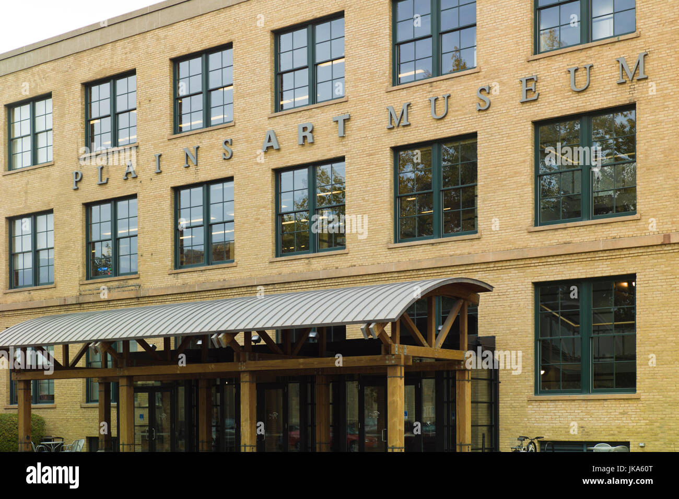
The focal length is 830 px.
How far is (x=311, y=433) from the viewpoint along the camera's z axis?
73.2ft

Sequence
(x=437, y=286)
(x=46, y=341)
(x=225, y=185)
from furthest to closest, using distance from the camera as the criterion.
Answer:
(x=225, y=185) → (x=46, y=341) → (x=437, y=286)

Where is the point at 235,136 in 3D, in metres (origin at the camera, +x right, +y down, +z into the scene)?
(-3.03, -3.29, 24.20)

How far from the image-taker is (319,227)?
74.2 feet

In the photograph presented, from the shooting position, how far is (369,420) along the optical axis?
21234 millimetres

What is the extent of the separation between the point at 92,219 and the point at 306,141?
9013 mm

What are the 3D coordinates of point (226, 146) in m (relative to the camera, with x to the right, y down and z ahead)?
(-3.30, -3.02, 24.31)

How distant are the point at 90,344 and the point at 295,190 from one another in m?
6.91

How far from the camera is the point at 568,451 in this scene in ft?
59.0

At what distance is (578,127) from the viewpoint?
1883 centimetres

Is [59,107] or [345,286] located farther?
[59,107]

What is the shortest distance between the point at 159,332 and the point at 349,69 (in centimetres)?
868

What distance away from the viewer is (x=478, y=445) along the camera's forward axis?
19.1m

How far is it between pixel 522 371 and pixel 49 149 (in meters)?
18.4

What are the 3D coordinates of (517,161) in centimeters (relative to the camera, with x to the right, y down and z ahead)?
(414, -205, 1938)

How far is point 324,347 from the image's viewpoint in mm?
19578

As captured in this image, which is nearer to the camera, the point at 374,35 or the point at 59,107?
the point at 374,35

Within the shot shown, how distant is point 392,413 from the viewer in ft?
49.6

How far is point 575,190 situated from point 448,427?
6184mm

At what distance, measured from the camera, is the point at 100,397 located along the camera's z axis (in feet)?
79.7

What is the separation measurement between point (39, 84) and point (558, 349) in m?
20.2

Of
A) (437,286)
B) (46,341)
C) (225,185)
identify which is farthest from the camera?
(225,185)
